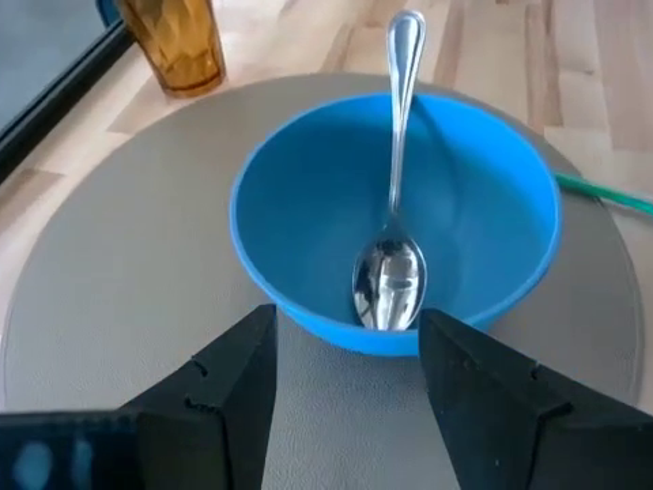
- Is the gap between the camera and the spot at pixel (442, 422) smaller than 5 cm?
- No.
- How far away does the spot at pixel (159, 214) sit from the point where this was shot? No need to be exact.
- 31 cm.
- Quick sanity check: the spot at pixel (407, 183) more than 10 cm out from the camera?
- Yes.
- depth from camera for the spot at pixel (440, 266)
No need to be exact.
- 25 cm.
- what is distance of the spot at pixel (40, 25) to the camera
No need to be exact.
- 237 cm.
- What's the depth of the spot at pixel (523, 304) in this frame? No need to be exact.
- 24 cm.
